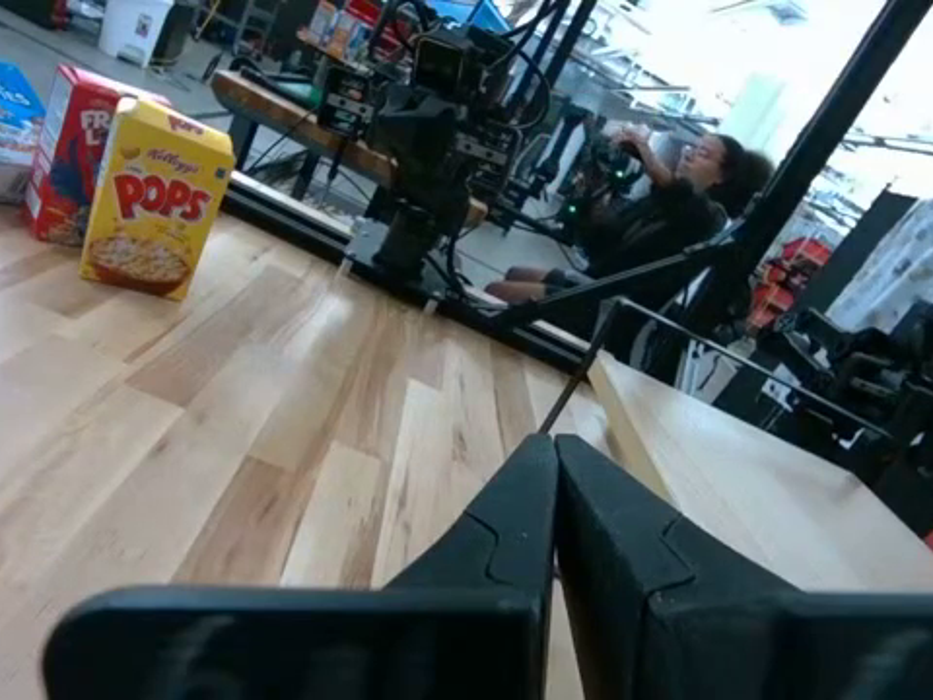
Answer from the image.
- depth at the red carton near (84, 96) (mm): 432
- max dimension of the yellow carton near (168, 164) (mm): 132
